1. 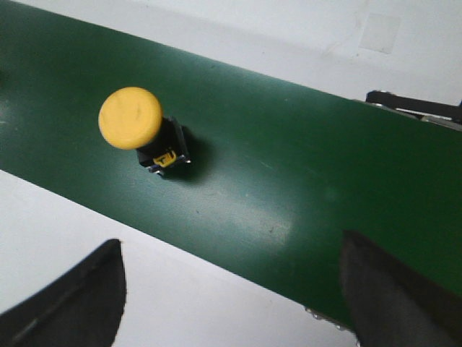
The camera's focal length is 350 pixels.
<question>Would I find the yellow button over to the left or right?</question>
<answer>left</answer>
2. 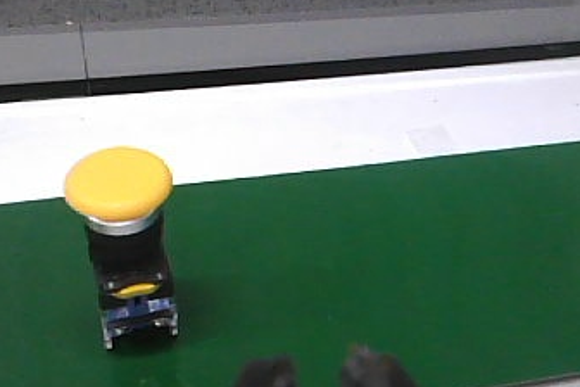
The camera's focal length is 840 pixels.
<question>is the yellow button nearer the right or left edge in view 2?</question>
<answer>left</answer>
